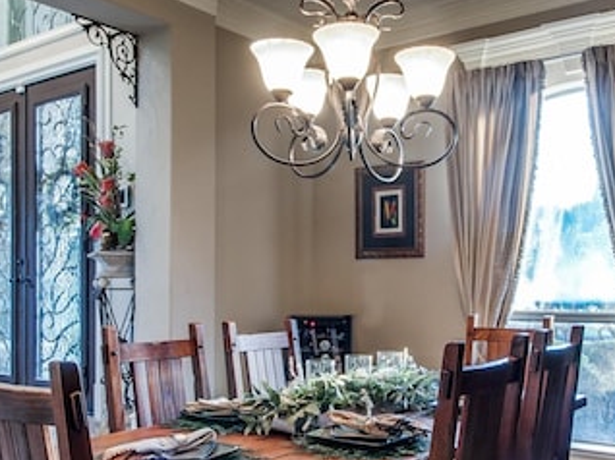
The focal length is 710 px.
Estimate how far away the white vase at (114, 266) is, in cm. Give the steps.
Endpoints: (88, 256), (135, 256)
Physical size ≈ 27.9 cm
Size in pixels = 135 - 88 = 47 px
Depth = focal length · physical size / size in pixels = 710 · 27.9 / 47 = 421.5 cm
